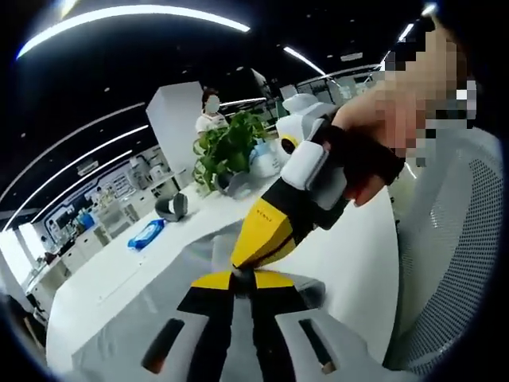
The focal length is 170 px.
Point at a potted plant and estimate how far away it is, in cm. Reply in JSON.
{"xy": [223, 149], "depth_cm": 63.2}
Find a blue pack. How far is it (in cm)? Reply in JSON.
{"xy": [154, 227], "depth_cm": 59.5}
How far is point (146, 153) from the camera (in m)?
5.199
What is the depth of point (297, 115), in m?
0.155
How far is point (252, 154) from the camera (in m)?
0.641
